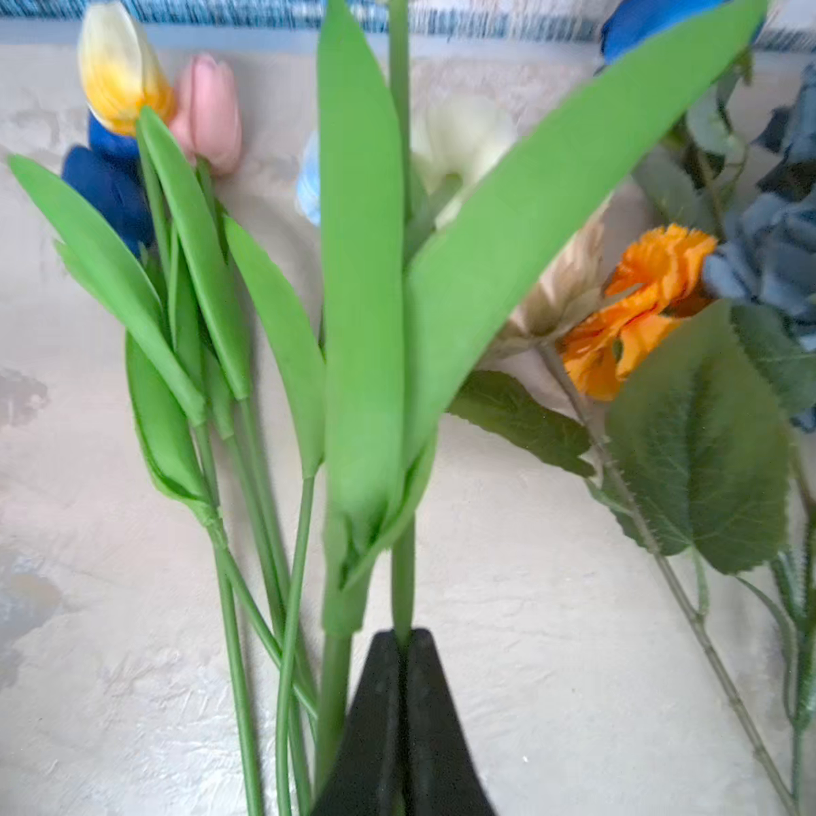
Judging by the image, how wide do you think the tulip at pixel (206, 123) is? A rough figure will do. 27 millimetres
How far back from the lens is the orange bloom? A rough figure will do. 193 millimetres
Work out how far the orange bloom at pixel (605, 347) is from the tulip at pixel (206, 123). A rough figure will do. 198 millimetres
So how far away from us is the tulip at pixel (206, 123) in this picture? A rough figure will do. 206 millimetres
